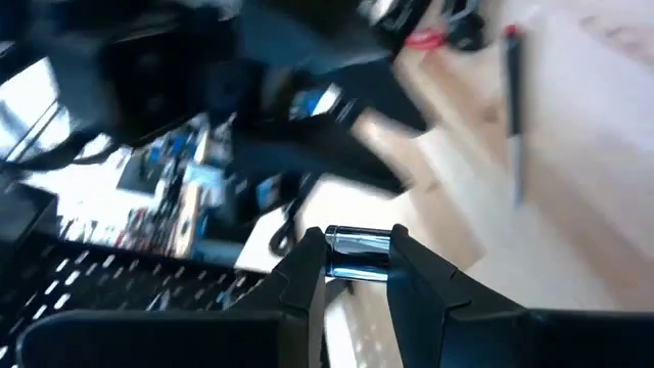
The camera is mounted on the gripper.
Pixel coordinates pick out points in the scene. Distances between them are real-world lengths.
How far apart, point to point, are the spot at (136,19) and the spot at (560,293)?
About 28.9 centimetres

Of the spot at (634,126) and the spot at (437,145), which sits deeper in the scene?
The spot at (437,145)

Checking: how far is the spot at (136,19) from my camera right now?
About 12.3 centimetres

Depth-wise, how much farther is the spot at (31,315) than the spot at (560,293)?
About 7.7 centimetres

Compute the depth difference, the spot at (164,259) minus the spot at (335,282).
About -6.6 centimetres

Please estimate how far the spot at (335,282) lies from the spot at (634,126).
About 35.4 centimetres

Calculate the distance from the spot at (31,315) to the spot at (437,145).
About 43.7 centimetres

